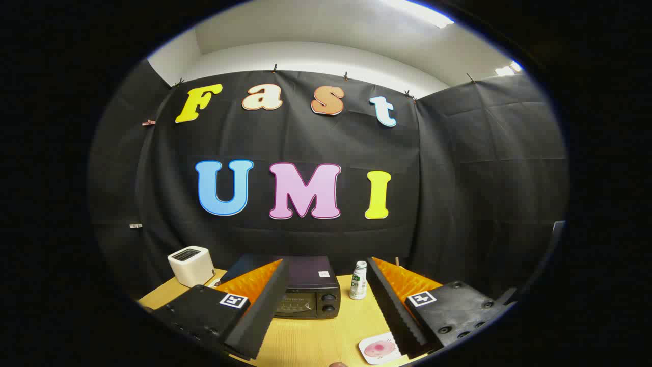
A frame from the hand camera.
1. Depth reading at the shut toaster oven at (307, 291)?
35.7cm
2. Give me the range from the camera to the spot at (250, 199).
79.8cm
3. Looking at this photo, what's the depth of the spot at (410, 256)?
102.9cm
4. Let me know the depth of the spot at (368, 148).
100.9cm
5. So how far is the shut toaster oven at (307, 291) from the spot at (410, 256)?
95.9cm
